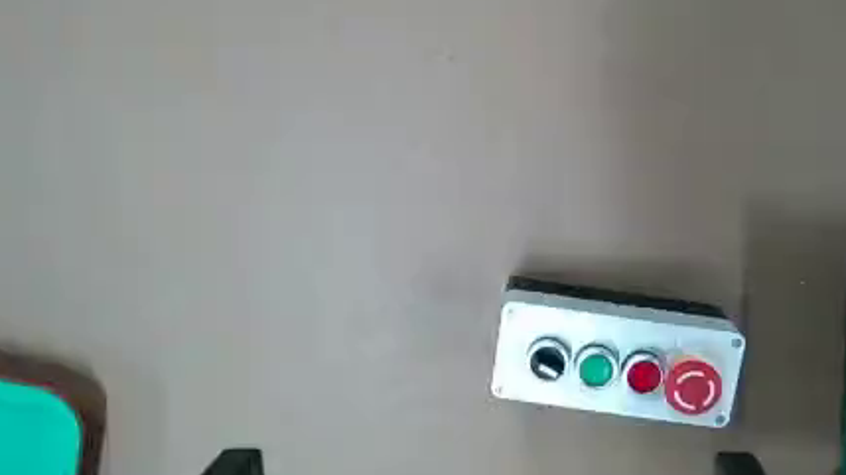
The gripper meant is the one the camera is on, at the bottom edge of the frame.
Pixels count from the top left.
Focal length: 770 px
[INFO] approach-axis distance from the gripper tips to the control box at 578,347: 366 mm
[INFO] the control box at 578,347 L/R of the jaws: Right
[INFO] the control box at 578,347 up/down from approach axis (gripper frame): Down 87 mm
